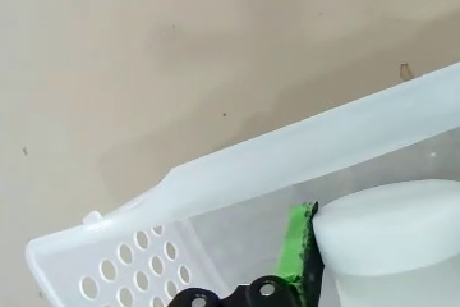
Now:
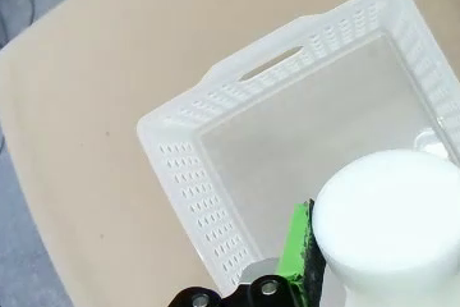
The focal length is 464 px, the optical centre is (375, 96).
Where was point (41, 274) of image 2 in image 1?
hidden
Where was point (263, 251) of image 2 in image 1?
out of view
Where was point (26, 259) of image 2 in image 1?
hidden
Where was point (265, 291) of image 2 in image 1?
on the gripper
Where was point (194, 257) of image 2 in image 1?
out of view
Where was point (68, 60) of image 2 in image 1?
out of view
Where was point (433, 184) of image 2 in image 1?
moved
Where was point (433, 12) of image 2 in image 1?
out of view
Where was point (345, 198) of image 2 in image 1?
moved
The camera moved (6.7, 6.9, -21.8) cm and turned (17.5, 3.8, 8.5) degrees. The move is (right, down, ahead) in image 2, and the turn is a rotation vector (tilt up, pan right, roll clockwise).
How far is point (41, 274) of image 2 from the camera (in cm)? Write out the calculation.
In image 1: hidden, so can't triangulate
Estimated depth ≈ 113.9 cm
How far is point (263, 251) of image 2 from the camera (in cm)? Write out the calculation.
In image 1: out of view, so can't triangulate
Estimated depth ≈ 35.9 cm
